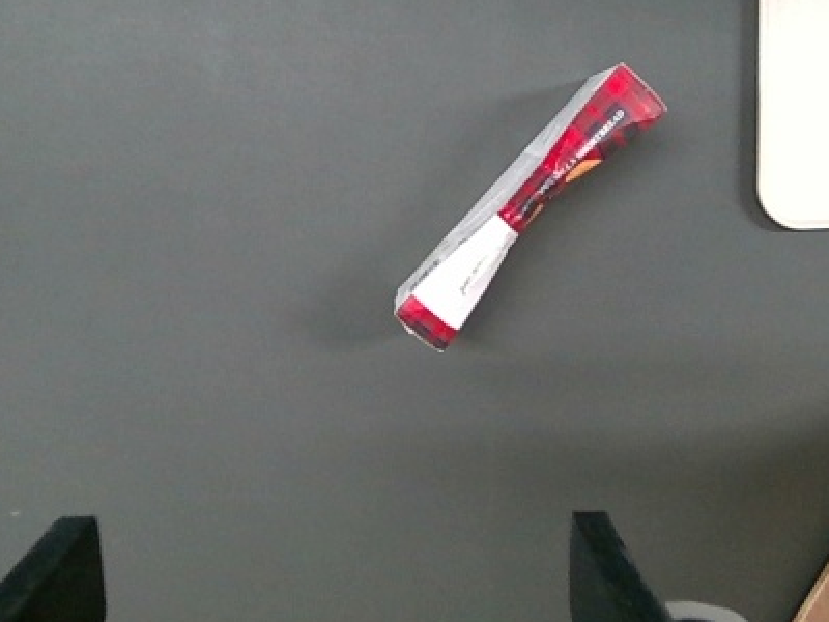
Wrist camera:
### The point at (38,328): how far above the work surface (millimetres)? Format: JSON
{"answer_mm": 0}

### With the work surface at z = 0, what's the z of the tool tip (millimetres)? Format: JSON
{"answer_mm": 449}

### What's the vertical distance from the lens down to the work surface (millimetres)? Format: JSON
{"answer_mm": 603}

